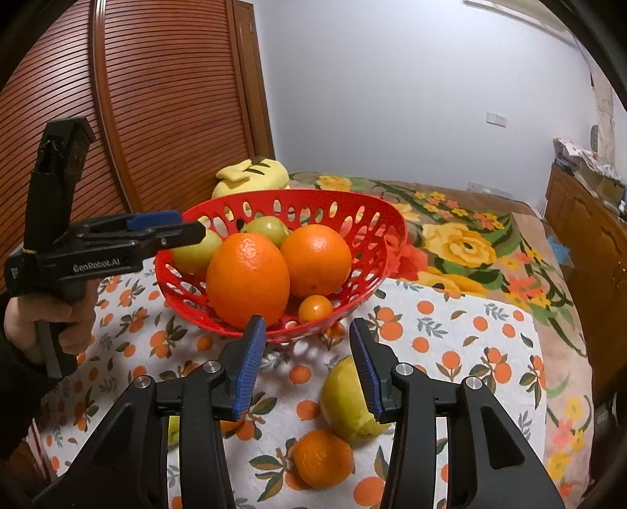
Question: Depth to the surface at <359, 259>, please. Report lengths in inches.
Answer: 10.7

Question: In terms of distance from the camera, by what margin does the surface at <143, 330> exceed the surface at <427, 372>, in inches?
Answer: 2.7

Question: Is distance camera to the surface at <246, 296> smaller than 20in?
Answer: yes

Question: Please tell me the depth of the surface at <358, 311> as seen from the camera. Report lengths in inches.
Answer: 10.4

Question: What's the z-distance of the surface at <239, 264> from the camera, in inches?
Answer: 7.6

